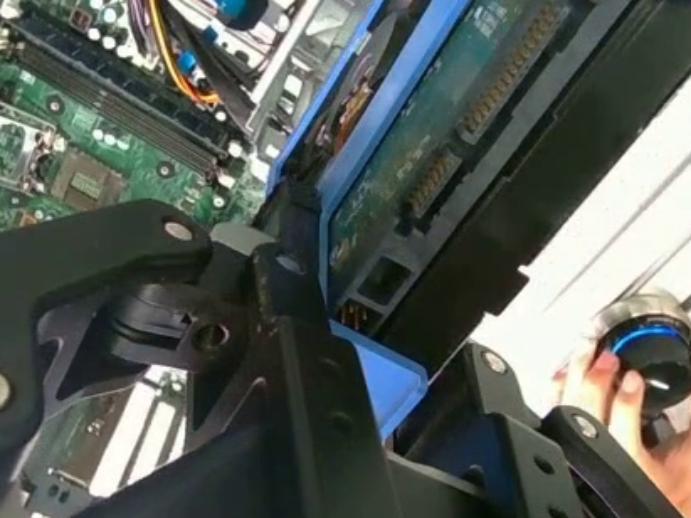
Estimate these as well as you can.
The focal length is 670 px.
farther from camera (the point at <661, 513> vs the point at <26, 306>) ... point at <661, 513>
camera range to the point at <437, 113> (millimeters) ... 121
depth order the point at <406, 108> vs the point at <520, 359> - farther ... point at <520, 359>
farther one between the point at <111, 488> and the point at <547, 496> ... point at <111, 488>
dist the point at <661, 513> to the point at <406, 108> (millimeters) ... 86
